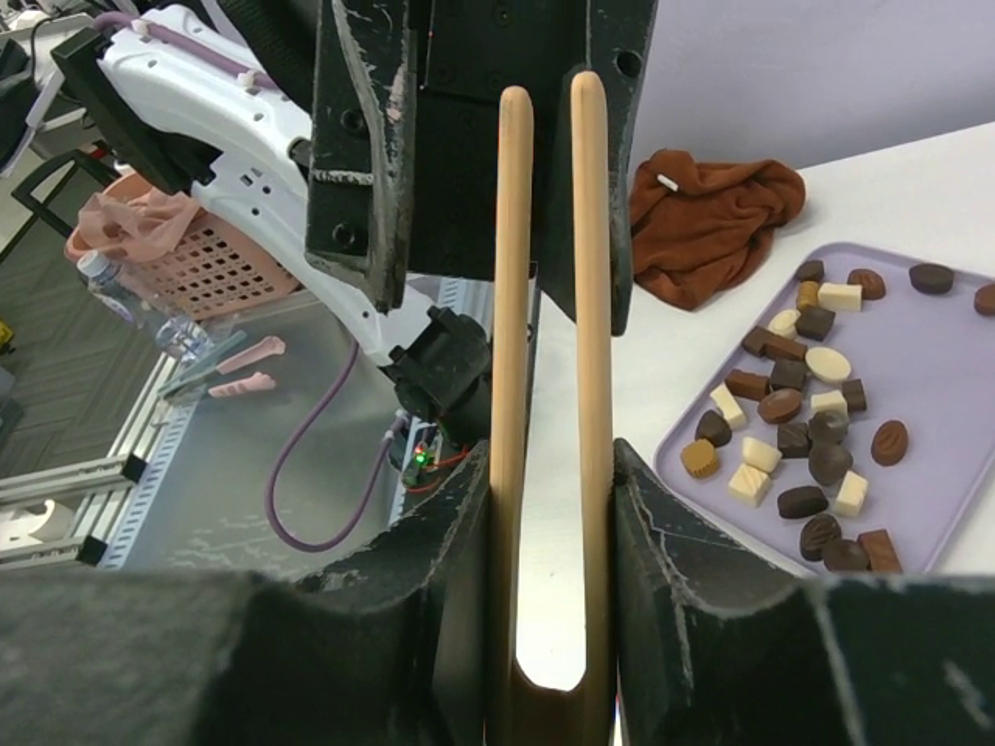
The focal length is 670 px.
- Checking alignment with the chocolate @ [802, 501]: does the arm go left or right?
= right
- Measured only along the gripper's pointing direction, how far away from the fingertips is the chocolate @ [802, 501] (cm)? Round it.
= 16
